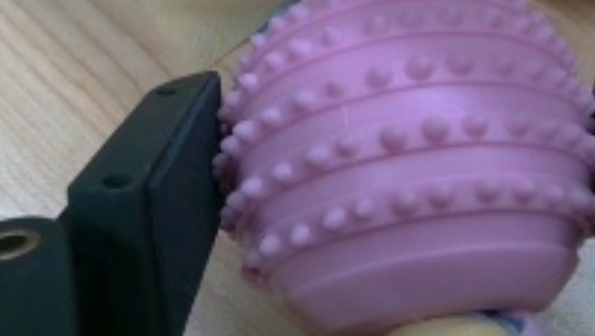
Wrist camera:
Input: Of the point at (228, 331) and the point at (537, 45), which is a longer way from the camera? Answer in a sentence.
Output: The point at (228, 331) lies farther out.
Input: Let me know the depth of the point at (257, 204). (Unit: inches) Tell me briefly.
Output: 3.1 in.
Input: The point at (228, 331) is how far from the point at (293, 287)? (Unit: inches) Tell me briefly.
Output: 2.0 in or so.
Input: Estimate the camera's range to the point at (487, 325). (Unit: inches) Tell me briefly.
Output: Roughly 2.7 in.
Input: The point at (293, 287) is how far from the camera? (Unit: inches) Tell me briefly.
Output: Approximately 2.9 in.
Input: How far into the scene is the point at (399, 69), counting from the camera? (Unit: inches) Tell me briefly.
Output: Maybe 2.7 in.
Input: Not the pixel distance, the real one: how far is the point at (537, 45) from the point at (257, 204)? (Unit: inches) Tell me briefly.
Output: Straight line: 1.5 in.
